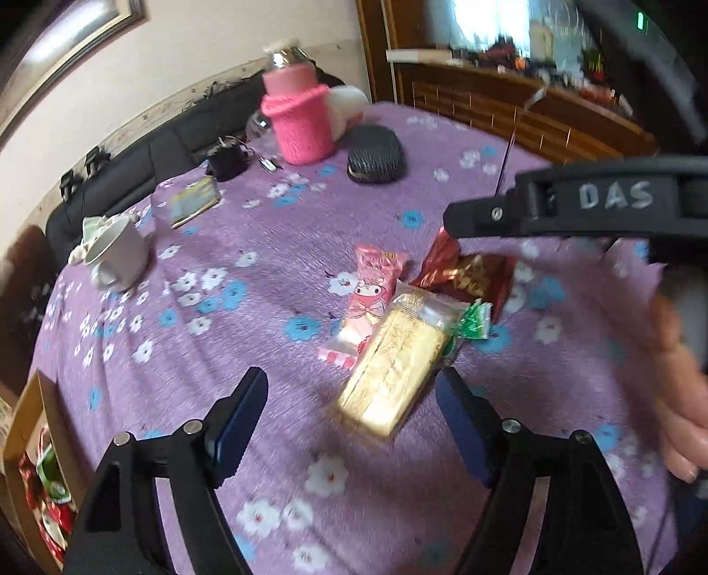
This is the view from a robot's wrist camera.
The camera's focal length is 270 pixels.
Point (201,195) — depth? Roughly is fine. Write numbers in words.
Thirty-five centimetres
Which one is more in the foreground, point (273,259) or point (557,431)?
Point (557,431)
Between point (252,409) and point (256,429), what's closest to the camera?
Point (252,409)
